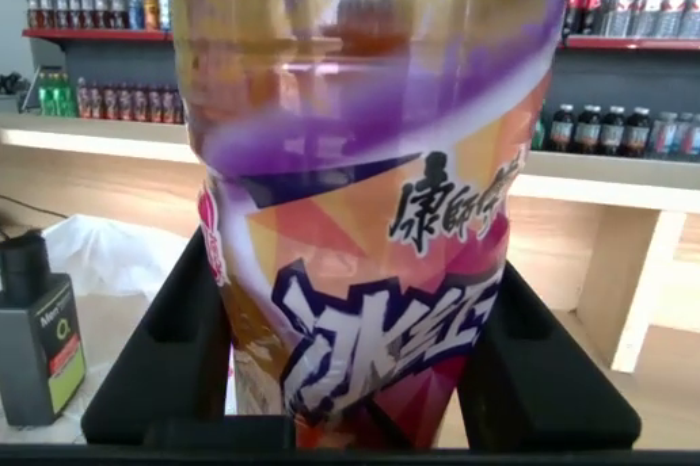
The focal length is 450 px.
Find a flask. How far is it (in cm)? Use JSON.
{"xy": [34, 340], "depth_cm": 30.2}
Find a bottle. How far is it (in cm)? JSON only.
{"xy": [358, 213], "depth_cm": 6.4}
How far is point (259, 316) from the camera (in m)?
0.08
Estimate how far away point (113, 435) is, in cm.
6.3
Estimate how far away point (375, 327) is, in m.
0.07
